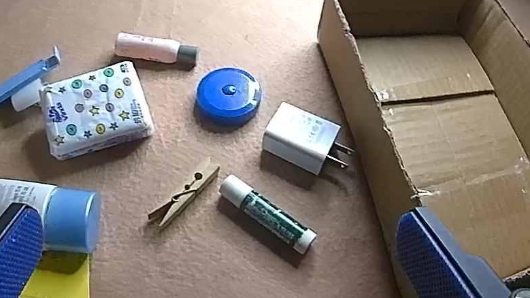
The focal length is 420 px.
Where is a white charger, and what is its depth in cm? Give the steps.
Position in the image: (301, 139)
Edge pixels: (297, 165), (320, 118)
Size in the image = sqrt((320 - 297)^2 + (165 - 118)^2) = 52 px
True size ≈ 3.7 cm
Distance = focal length * true size / size in the image = 420 * 3.7 / 52 = 29.9 cm
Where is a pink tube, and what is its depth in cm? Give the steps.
Position in the image: (156, 50)
Edge pixels: (115, 42), (197, 58)
Size in the image = sqrt((197 - 115)^2 + (58 - 42)^2) = 84 px
True size ≈ 7.2 cm
Distance = focal length * true size / size in the image = 420 * 7.2 / 84 = 36.0 cm
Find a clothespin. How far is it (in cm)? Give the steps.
Position in the image: (186, 198)
Edge pixels: (154, 225), (216, 164)
Size in the image = sqrt((216 - 154)^2 + (225 - 164)^2) = 87 px
True size ≈ 5.9 cm
Distance = focal length * true size / size in the image = 420 * 5.9 / 87 = 28.5 cm
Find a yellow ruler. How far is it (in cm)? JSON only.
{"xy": [58, 285], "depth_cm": 23.2}
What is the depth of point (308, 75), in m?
0.347
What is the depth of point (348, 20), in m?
0.355
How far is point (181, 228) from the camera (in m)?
0.263
